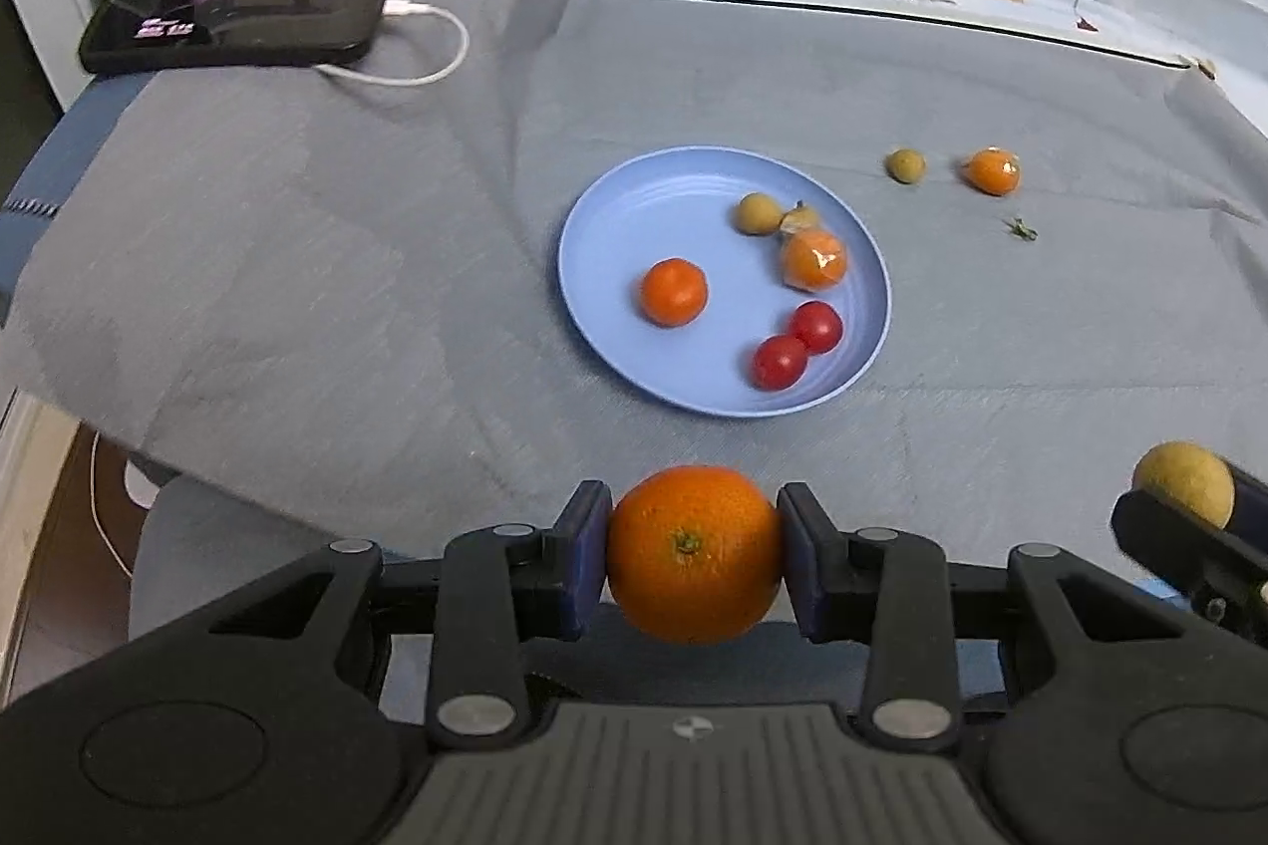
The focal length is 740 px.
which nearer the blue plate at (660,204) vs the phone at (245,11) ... phone
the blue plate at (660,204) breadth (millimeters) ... 197
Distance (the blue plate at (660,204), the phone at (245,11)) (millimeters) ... 277
